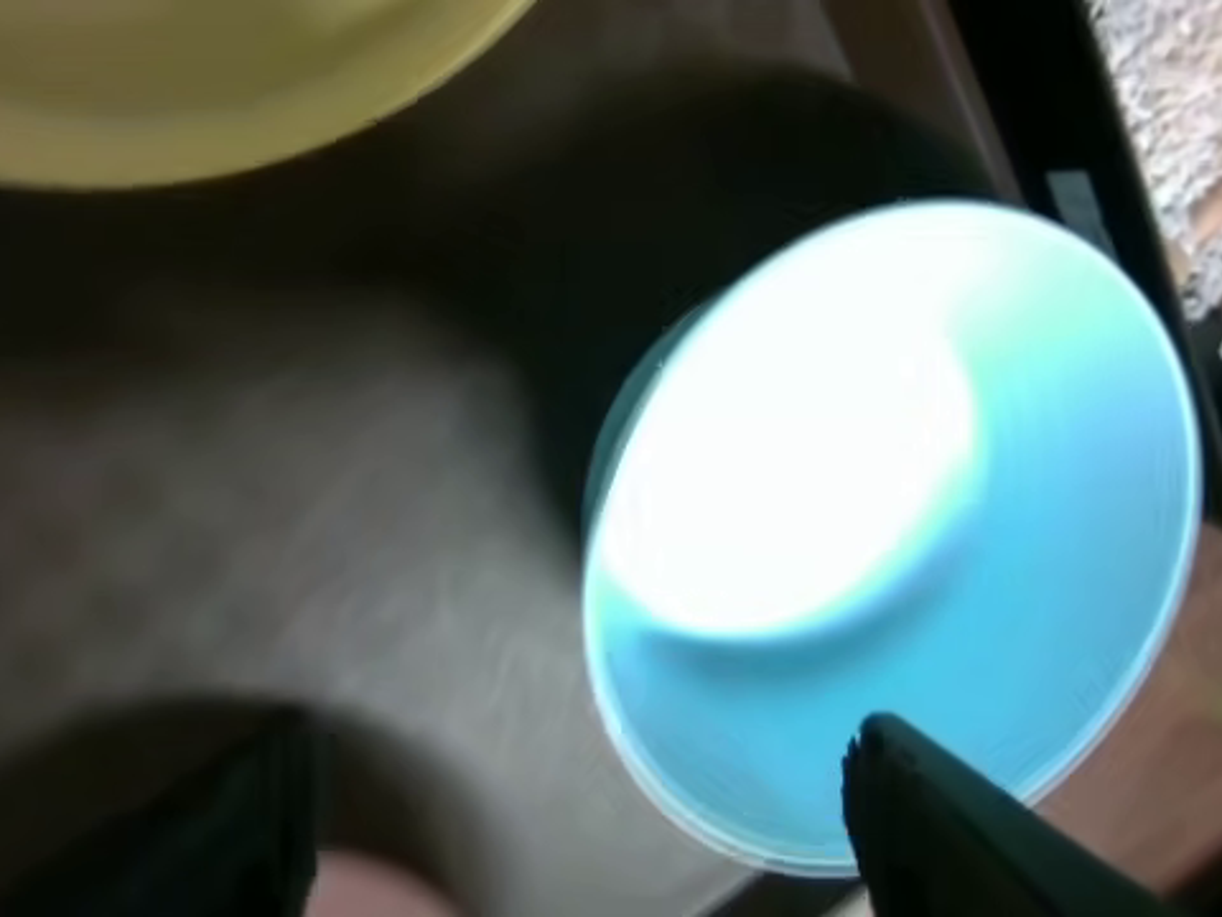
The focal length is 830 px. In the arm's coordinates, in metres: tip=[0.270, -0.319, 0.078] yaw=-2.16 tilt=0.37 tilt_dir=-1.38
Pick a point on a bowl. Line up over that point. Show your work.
Bowl: at (894, 510)
Spot straight below the gripper: (479, 548)
Gap right in the picture ≈ 0.097 m
Gap up in the picture ≈ 0.003 m
Picture right, in the arm's axes = (cos(yaw), sin(yaw)) = (cos(-2.16), sin(-2.16)) = (-0.556, -0.831)
Picture up, in the arm's axes = (-sin(yaw), cos(yaw)) = (0.831, -0.556)
Move = gap right × picture right + gap up × picture up = 0.097 × (-0.556, -0.831) + 0.003 × (0.831, -0.556) = (-0.051, -0.082) m
New position = tip + move = (0.270, -0.319) + (-0.051, -0.082) = (0.219, -0.401) m
Distance to move = √((-0.051)² + (-0.082)²) = 0.097 m
Lined up before moving (within 0.02 m)? 0.097 ≥ 0.02, so no
